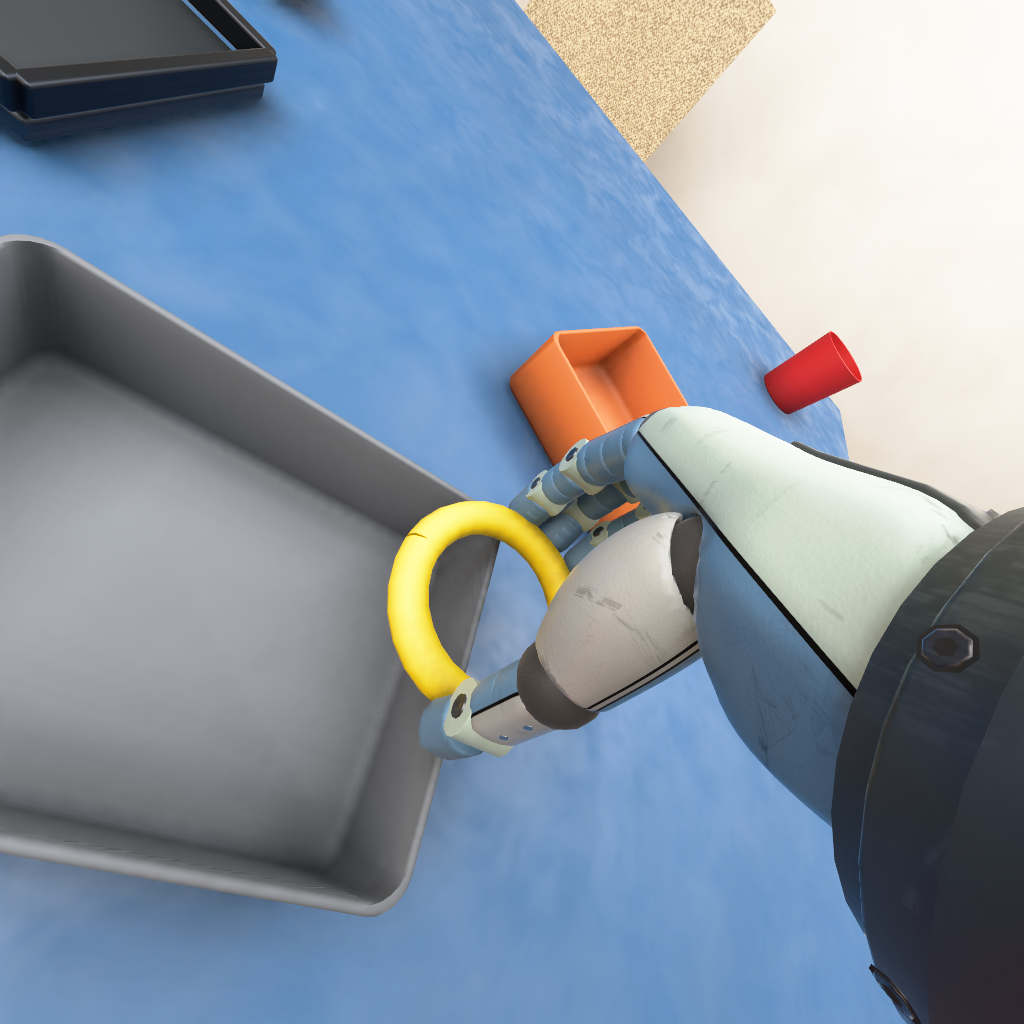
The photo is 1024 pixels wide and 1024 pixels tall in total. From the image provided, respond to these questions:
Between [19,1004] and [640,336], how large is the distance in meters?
0.418

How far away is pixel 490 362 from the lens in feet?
1.040

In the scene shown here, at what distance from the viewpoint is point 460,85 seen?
1.470 feet

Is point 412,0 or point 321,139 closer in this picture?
point 321,139

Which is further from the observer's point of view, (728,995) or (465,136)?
(465,136)

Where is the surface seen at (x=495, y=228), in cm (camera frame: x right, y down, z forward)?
(-1.3, -23.1, 38.7)

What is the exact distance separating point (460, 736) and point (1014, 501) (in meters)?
2.650

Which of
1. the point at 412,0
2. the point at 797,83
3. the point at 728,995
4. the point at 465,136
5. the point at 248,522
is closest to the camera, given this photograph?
the point at 248,522

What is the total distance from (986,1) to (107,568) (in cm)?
196.6

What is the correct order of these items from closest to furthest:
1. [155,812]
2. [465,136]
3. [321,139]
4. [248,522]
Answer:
[155,812]
[248,522]
[321,139]
[465,136]

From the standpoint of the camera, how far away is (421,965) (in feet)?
0.546

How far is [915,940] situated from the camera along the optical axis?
36 millimetres

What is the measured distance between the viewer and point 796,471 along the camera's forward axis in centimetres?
6.8

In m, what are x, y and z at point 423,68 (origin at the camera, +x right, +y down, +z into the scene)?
(-0.078, -0.390, 0.417)

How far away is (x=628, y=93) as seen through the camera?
1173mm

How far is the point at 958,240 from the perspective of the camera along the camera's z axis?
1.399 metres

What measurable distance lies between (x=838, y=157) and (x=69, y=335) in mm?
1886

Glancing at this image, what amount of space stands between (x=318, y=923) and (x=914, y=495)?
0.658 feet

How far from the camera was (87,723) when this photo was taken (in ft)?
0.453

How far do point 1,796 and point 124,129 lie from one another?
0.275m

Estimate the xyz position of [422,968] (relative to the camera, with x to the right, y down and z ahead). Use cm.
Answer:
(-3.1, 16.0, 16.6)

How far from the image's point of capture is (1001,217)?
4.382ft

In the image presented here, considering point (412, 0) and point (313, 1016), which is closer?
point (313, 1016)
